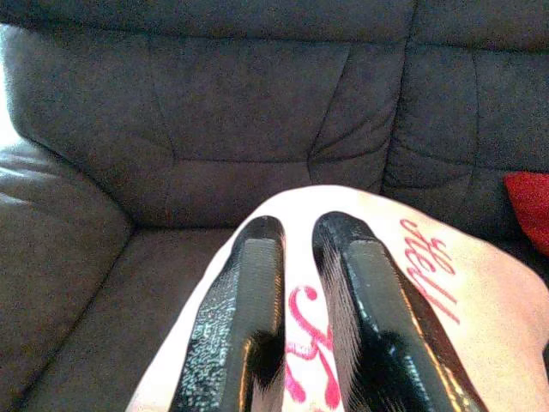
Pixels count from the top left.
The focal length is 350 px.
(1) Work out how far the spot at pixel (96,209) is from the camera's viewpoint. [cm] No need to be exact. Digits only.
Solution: 53
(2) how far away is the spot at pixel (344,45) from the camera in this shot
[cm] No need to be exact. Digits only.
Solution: 53
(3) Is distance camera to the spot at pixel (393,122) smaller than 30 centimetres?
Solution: No
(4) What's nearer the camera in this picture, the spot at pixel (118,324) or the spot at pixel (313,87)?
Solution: spot at pixel (118,324)
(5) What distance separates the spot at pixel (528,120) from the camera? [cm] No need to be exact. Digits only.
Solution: 54
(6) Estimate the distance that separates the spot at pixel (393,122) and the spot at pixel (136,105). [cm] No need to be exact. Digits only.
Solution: 41
